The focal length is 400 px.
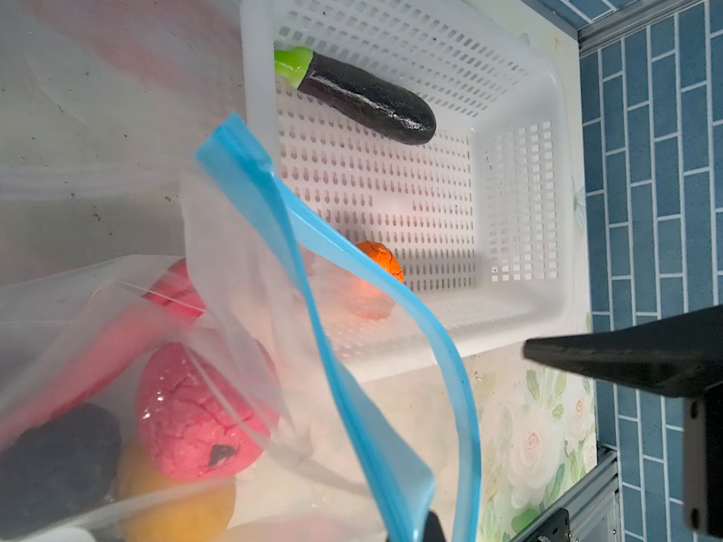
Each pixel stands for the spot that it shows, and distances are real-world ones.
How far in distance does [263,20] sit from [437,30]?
15.9cm

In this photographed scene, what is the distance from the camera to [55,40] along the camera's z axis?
0.900ft

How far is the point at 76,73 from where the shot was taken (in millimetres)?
278

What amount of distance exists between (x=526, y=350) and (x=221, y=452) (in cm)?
19.8

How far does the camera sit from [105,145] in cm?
28.3

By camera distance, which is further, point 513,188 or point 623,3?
point 623,3

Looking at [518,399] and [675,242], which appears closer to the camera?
[518,399]

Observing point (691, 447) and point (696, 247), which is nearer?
point (691, 447)

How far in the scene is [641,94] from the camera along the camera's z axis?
659 mm

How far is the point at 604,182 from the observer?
71.6cm

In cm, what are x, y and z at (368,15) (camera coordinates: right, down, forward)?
(0.8, -17.7, 31.4)

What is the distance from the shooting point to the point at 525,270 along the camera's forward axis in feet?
1.489

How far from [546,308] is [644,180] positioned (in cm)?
42.3

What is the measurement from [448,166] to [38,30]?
1.152 ft

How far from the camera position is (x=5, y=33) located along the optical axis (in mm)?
262

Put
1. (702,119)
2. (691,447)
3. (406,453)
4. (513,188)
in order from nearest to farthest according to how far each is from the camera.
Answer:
(406,453) → (691,447) → (513,188) → (702,119)

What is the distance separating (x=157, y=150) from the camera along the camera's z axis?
30.0 centimetres

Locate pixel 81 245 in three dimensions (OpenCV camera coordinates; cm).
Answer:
(-16.9, -1.4, 27.3)

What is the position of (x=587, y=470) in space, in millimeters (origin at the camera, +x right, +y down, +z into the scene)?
(398, 329, 644)

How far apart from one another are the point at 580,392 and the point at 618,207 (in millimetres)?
327

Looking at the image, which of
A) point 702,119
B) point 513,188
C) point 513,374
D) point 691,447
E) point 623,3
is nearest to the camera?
point 691,447

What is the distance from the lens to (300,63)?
12.93 inches

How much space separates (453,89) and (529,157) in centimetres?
11.6
